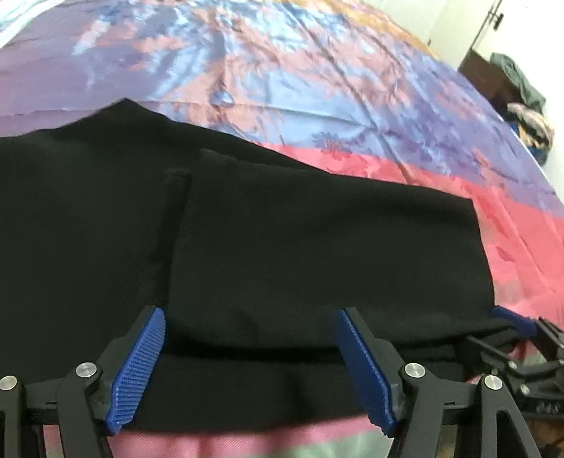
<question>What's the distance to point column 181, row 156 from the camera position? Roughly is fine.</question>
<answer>21 centimetres</answer>
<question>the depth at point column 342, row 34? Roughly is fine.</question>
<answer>57 centimetres</answer>
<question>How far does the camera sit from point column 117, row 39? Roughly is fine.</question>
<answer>34 centimetres</answer>
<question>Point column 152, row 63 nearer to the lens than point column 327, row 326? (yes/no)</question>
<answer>no</answer>
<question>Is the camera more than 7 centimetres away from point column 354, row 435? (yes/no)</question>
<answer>yes</answer>
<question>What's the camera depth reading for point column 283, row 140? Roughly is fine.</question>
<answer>29 centimetres</answer>
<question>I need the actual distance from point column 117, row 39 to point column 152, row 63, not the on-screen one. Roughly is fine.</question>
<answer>12 centimetres</answer>
